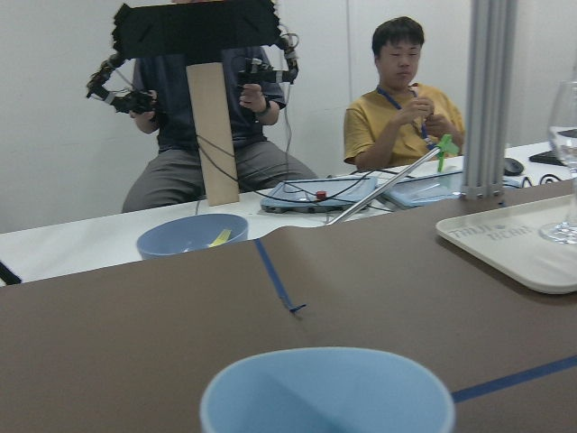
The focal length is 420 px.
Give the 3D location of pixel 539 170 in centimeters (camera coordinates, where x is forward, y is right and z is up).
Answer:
(122.6, 73.4, 14.3)

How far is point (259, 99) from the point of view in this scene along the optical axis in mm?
1460

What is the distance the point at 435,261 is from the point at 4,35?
2.40 m

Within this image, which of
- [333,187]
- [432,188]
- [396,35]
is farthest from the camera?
[396,35]

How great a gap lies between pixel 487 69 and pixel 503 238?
0.27 meters

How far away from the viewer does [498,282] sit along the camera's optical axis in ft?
1.51

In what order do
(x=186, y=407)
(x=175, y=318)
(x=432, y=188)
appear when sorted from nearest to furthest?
1. (x=186, y=407)
2. (x=175, y=318)
3. (x=432, y=188)

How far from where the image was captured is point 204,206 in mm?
1236

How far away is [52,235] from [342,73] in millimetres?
1956

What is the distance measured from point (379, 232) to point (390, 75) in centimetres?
131.2

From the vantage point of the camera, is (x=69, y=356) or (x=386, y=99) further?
(x=386, y=99)

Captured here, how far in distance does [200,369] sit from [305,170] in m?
1.13

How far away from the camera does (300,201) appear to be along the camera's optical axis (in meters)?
1.07

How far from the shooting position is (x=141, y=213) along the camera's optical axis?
1243mm

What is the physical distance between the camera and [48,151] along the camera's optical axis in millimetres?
2248

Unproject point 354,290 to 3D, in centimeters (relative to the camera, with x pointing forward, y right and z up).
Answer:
(47.9, 7.5, -8.1)

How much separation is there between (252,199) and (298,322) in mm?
837

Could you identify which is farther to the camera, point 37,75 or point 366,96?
point 37,75

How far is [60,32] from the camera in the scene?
2.12m

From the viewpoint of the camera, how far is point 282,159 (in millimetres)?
1500

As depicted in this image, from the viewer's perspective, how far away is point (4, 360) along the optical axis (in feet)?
1.37

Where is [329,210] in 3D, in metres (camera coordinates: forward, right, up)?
(1.043, 0.101, 0.021)
